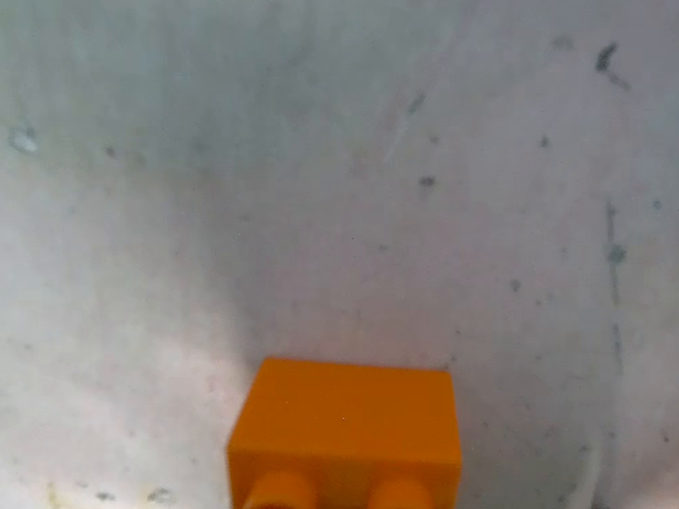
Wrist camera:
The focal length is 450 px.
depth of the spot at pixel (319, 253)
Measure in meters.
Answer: About 0.073 m from the camera.
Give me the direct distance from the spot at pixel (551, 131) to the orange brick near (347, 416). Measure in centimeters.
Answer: Around 4.8 cm.
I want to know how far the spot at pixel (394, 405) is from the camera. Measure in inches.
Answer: About 2.7 in from the camera.
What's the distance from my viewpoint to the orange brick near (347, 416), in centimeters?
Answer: That's 6.8 cm.
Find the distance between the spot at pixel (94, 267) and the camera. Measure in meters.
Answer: I'd estimate 0.079 m.
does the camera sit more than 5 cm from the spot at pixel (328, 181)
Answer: yes
